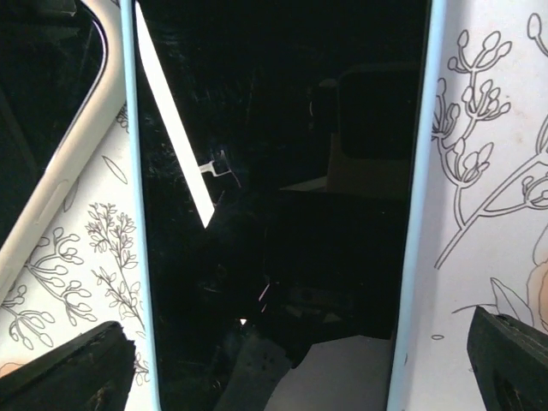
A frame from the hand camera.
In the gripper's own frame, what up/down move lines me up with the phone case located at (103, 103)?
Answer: It's 55 mm up in the gripper's frame.
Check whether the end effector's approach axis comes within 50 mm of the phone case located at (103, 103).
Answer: No.
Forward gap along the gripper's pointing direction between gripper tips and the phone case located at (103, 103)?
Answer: 31 mm or so.
